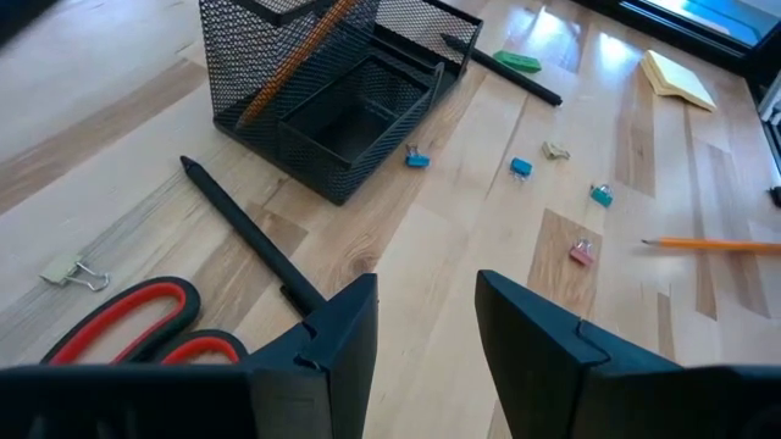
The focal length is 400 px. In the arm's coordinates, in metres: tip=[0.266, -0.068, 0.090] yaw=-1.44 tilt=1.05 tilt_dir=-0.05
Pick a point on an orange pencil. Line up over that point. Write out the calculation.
Orange pencil: at (676, 243)
Where the gripper would land: (352, 392)
Gap right in the picture ≈ 0.242 m
Gap up in the picture ≈ 0.121 m
Picture right, in the arm's axes = (cos(yaw), sin(yaw)) = (cos(-1.44), sin(-1.44)) = (0.130, -0.991)
Picture up, in the arm's axes = (-sin(yaw), cos(yaw)) = (0.991, 0.130)
Move = gap right · picture right + gap up · picture up = 0.242 · (0.130, -0.991) + 0.121 · (0.991, 0.130) = (0.151, -0.224) m
Goal = tip + move = (0.266, -0.068) + (0.151, -0.224) = (0.417, -0.292) m
Length of the move = √(0.151² + (-0.224)²) = 0.270 m
Lined up before moving (within 0.02 m)? 0.270 ≥ 0.02, so no
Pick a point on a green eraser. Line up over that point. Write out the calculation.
Green eraser: at (516, 61)
Where the gripper would land: (352, 392)
Gap right in the picture ≈ 0.146 m
Gap up in the picture ≈ 0.329 m
Picture right, in the arm's axes = (cos(yaw), sin(yaw)) = (cos(-1.44), sin(-1.44)) = (0.130, -0.991)
Picture up, in the arm's axes = (-sin(yaw), cos(yaw)) = (0.991, 0.130)
Move = gap right · picture right + gap up · picture up = 0.146 · (0.130, -0.991) + 0.329 · (0.991, 0.130) = (0.345, -0.102) m
Goal = tip + move = (0.266, -0.068) + (0.345, -0.102) = (0.611, -0.170) m
Length of the move = √(0.345² + (-0.102)²) = 0.360 m
Lined up before moving (within 0.02 m)? 0.360 ≥ 0.02, so no
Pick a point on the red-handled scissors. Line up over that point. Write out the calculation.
Red-handled scissors: at (161, 346)
Where the gripper would land: (352, 392)
Gap right in the picture ≈ -0.086 m
Gap up in the picture ≈ 0.011 m
Picture right, in the arm's axes = (cos(yaw), sin(yaw)) = (cos(-1.44), sin(-1.44)) = (0.130, -0.991)
Picture up, in the arm's axes = (-sin(yaw), cos(yaw)) = (0.991, 0.130)
Move = gap right · picture right + gap up · picture up = -0.086 · (0.130, -0.991) + 0.011 · (0.991, 0.130) = (0.000, 0.087) m
Goal = tip + move = (0.266, -0.068) + (0.000, 0.087) = (0.266, 0.019) m
Length of the move = √(0.000² + 0.087²) = 0.087 m
Lined up before moving (within 0.02 m)? 0.087 ≥ 0.02, so no
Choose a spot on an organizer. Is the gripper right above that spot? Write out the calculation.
Organizer: at (370, 78)
Where the gripper would land: (352, 392)
Gap right in the picture ≈ -0.007 m (measured parallel to the ground, though from here the point appears right of the landing spot)
Gap up in the picture ≈ 0.219 m
Picture right, in the arm's axes = (cos(yaw), sin(yaw)) = (cos(-1.44), sin(-1.44)) = (0.130, -0.991)
Picture up, in the arm's axes = (-sin(yaw), cos(yaw)) = (0.991, 0.130)
Move = gap right · picture right + gap up · picture up = -0.007 · (0.130, -0.991) + 0.219 · (0.991, 0.130) = (0.216, 0.035) m
Goal = tip + move = (0.266, -0.068) + (0.216, 0.035) = (0.482, -0.033) m
Length of the move = √(0.216² + 0.035²) = 0.219 m
Lined up (within 0.02 m)? 0.219 ≥ 0.02, so no
